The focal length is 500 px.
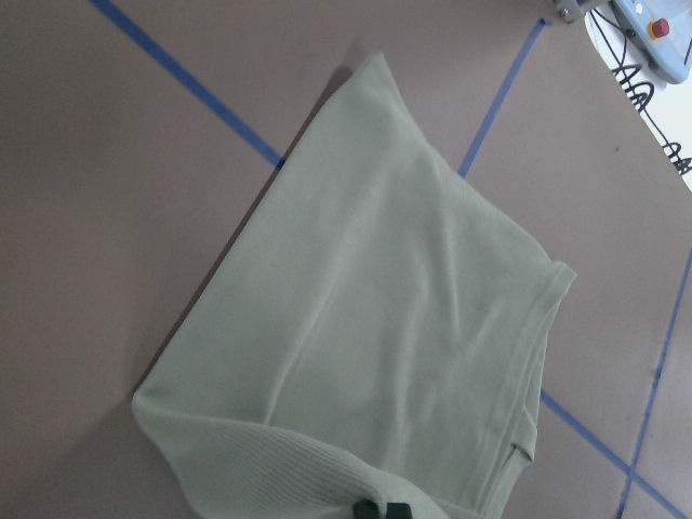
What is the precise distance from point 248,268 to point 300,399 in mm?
104

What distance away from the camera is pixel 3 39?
28.9 cm

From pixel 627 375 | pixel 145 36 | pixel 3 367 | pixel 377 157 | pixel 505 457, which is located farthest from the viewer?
pixel 627 375

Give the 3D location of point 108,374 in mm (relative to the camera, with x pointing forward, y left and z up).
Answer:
(306, 145, -68)

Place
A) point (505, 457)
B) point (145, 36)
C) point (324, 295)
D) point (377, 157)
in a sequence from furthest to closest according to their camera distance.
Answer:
point (505, 457)
point (377, 157)
point (324, 295)
point (145, 36)

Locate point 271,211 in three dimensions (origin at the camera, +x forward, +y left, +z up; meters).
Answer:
(0.366, 0.054, 0.037)

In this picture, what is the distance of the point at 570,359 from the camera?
541 mm

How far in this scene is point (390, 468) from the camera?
40.9 cm

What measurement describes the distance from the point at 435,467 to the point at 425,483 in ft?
0.053

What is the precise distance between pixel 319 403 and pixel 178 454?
113 millimetres

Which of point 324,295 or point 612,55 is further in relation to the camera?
point 612,55

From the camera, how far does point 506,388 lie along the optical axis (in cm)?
47.7

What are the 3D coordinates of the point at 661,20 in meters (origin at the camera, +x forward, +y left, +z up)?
(0.840, -0.529, 0.408)

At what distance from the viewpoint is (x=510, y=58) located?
529 mm

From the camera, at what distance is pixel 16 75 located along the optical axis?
29.1cm

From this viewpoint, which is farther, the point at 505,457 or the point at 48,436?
the point at 505,457

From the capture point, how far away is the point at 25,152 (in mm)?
291

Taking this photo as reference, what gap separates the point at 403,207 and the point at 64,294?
0.868ft

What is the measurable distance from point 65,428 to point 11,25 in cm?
23.7

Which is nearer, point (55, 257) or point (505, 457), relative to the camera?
point (55, 257)

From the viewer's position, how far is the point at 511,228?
50.7 cm

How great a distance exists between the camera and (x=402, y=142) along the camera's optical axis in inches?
17.27

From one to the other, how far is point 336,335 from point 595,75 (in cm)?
47.4
